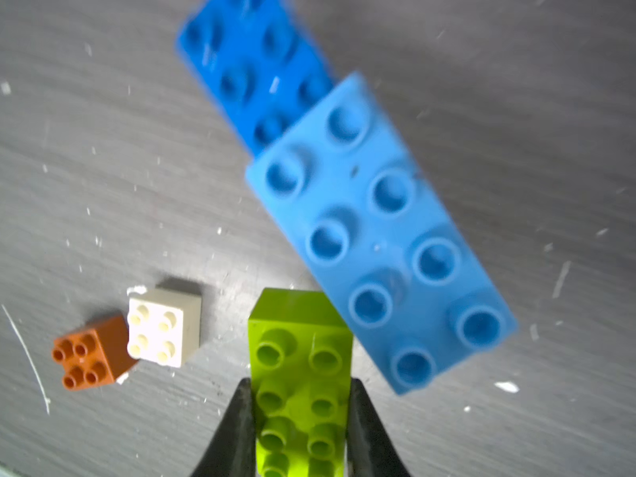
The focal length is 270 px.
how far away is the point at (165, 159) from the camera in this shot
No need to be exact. 0.15 metres
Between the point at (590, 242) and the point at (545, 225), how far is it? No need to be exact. 0.02 metres
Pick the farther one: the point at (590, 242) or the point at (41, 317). the point at (41, 317)
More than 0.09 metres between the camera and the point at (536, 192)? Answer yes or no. yes
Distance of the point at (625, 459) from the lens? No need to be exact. 0.13 metres
